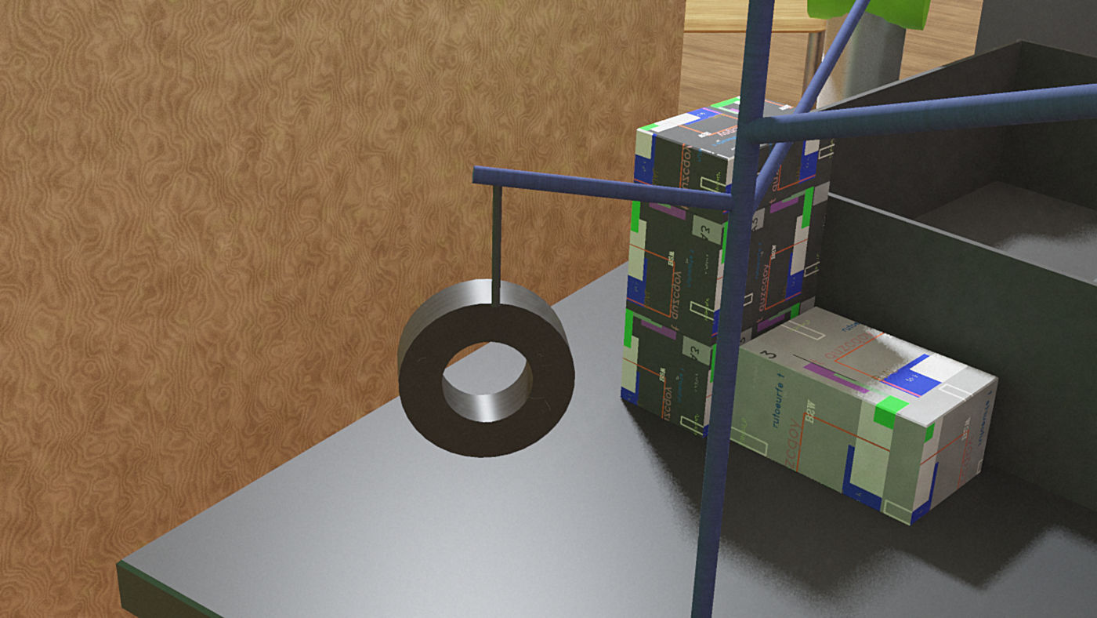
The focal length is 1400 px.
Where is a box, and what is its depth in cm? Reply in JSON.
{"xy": [863, 412], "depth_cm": 70.6}
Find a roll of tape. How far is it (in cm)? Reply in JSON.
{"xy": [497, 412], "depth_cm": 50.3}
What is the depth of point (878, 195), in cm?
101.9
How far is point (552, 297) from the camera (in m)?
1.391
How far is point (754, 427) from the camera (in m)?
0.761
